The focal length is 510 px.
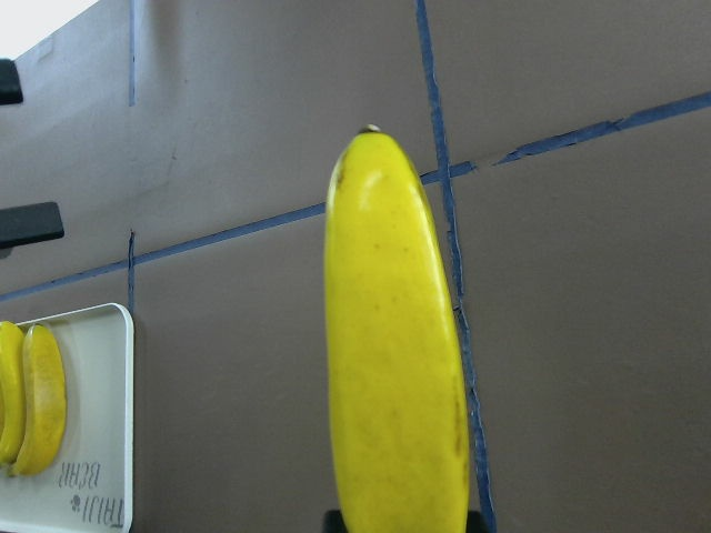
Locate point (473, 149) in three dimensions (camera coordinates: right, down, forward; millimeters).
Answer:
(94, -93, 413)

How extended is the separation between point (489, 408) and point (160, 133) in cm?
49.0

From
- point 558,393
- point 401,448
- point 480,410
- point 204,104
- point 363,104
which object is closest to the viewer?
point 401,448

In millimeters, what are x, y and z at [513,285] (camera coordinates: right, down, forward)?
(117, 16, 382)

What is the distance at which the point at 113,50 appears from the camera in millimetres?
699

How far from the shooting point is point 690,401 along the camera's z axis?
31.7cm

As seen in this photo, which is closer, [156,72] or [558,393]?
[558,393]

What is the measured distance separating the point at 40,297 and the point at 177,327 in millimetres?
284

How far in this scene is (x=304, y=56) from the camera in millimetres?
519

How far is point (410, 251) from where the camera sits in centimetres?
12.8

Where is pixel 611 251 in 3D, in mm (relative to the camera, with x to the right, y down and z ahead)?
(174, -9, 352)

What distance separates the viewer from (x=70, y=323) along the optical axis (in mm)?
659

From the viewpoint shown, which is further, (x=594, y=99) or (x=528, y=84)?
(x=528, y=84)

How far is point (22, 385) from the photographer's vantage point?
2.083ft

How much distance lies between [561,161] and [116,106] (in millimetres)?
572

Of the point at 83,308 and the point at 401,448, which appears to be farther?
the point at 83,308

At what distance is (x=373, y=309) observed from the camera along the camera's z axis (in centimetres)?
12.3

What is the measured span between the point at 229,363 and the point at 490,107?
0.34 m

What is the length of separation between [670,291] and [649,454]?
0.10 m

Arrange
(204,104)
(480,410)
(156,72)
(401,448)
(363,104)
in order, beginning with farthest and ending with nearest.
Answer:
(156,72) > (204,104) > (363,104) > (480,410) > (401,448)

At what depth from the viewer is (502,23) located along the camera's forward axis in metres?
0.41

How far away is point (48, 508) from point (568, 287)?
25.74 inches

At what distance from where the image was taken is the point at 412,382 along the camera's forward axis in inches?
4.63
